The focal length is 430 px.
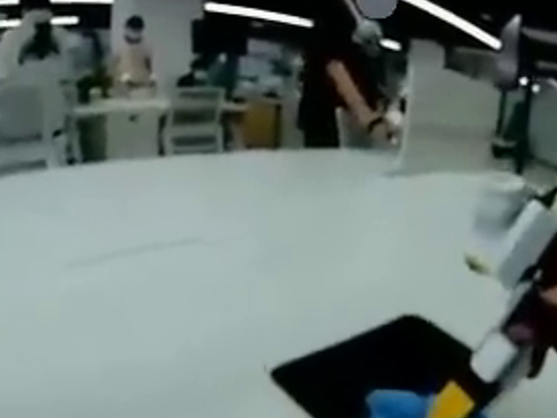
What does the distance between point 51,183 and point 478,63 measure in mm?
6072

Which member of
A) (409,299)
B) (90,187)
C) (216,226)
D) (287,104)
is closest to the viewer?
(409,299)

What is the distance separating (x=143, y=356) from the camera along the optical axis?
1.252 feet

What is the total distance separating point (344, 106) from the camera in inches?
71.07

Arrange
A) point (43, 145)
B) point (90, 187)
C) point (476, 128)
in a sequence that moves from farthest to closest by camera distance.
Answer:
point (43, 145), point (476, 128), point (90, 187)

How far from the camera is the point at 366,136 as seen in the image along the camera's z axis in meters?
1.82

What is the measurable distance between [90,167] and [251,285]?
0.76 meters

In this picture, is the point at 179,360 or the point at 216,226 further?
the point at 216,226

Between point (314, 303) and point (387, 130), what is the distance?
141.9 cm

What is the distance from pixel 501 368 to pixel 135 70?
4440 millimetres

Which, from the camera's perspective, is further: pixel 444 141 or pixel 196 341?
pixel 444 141

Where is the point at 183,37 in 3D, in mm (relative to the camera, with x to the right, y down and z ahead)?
(-983, -1974, 4553)

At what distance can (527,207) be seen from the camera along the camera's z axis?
28.5 cm

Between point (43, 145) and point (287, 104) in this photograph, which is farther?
point (287, 104)

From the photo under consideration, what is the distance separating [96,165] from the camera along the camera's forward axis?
1128 mm

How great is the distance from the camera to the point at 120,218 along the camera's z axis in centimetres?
74.6

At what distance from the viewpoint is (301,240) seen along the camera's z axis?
2.387 ft

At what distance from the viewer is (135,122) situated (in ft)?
9.90

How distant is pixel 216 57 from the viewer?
4.59 meters

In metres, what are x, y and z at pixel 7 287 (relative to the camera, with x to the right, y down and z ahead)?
(-0.344, 0.094, 0.466)

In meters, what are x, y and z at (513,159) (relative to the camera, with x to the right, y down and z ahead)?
(1.276, -0.301, 2.074)

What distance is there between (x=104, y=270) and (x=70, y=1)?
4.73m

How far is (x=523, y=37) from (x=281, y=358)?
2195mm
